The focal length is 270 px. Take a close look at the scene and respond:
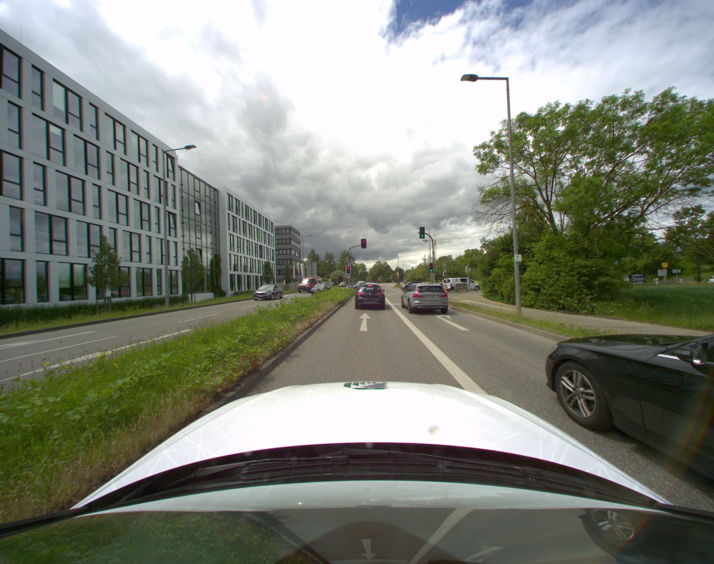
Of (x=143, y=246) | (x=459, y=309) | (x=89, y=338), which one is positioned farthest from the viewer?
(x=143, y=246)

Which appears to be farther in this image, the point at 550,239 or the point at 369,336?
the point at 550,239

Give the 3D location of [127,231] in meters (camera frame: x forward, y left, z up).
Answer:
(26.58, 23.28, 4.83)

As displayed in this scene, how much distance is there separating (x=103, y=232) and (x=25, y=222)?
5.46 m

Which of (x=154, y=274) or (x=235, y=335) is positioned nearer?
(x=235, y=335)

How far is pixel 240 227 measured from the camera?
51.1 meters

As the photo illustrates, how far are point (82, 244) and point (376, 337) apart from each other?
94.8 ft

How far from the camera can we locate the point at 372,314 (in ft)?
42.1

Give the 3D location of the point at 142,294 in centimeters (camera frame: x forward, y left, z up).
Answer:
(2817, 2310, -146)

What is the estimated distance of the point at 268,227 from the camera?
66.0 meters

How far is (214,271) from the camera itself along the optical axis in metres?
44.0

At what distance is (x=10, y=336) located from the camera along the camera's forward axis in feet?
28.1

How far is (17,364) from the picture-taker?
5616mm

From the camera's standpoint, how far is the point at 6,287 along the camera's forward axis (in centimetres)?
2036

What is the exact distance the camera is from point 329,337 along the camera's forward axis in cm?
753

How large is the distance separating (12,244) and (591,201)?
112 feet

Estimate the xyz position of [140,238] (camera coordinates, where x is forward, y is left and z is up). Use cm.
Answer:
(2804, 2327, 430)

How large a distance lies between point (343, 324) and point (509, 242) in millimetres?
18130

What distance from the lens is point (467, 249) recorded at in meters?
79.1

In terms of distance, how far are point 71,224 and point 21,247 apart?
370cm

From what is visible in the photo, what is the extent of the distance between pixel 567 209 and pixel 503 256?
670 cm

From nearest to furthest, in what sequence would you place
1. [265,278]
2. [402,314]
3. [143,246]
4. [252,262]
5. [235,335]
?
[235,335]
[402,314]
[143,246]
[265,278]
[252,262]

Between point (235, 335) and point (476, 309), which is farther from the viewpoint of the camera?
point (476, 309)
